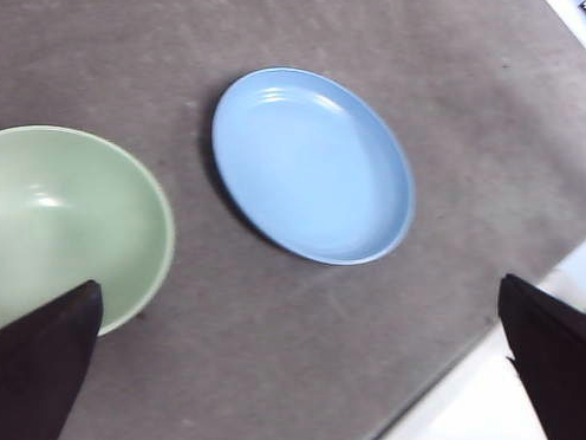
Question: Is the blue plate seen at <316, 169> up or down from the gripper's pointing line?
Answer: down

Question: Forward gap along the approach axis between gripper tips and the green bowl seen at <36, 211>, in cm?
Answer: 22.4

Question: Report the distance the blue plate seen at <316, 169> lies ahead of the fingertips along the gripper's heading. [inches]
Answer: 14.1

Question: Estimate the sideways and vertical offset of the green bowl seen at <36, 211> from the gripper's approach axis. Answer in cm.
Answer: left by 18.1 / down by 8.6

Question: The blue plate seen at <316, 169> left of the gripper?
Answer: no

